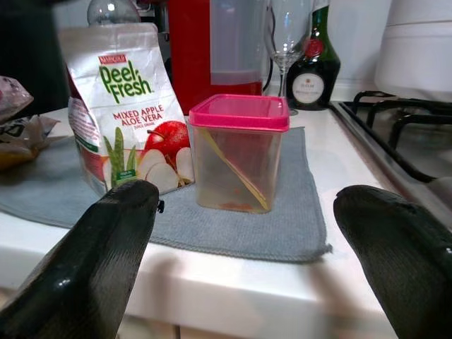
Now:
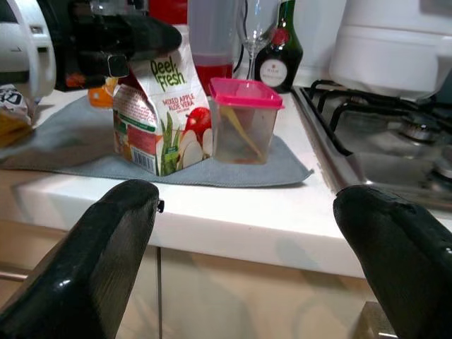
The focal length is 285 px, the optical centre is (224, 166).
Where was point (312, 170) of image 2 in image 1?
hidden
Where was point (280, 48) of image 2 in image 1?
[314, 60]
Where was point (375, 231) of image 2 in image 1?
on the gripper
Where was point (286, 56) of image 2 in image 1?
[321, 69]
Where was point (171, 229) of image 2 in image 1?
[185, 298]
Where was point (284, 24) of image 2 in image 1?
[317, 34]
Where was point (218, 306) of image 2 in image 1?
out of view
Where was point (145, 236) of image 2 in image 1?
on the gripper
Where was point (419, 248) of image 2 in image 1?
on the gripper
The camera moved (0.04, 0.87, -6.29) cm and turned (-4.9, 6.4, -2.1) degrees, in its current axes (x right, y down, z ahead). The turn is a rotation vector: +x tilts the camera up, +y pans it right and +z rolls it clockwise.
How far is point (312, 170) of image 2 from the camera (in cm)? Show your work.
In image 1: hidden, so can't triangulate
Depth ~ 27.2 cm
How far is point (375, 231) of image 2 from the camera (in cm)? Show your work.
In image 1: it moves with the camera, so can't triangulate
Depth ~ 8.1 cm
